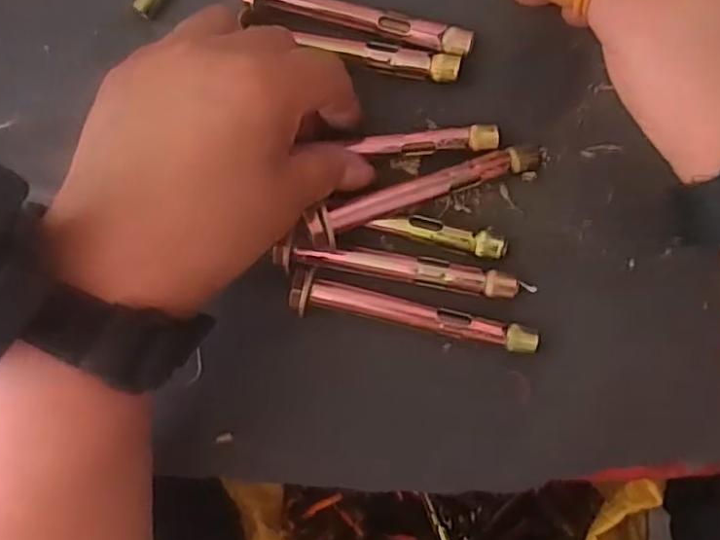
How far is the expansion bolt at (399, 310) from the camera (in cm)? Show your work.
Edge pixels: (290, 288), (539, 338)
Actual span ≈ 10.7 cm
Span in the image = √((539 − 290)² + (338 − 288)²) = 254 px
Focal length ≈ 620 px
Depth = focal length × actual span ÷ span in the image = 620 × 10.7 ÷ 254 = 26.1 cm
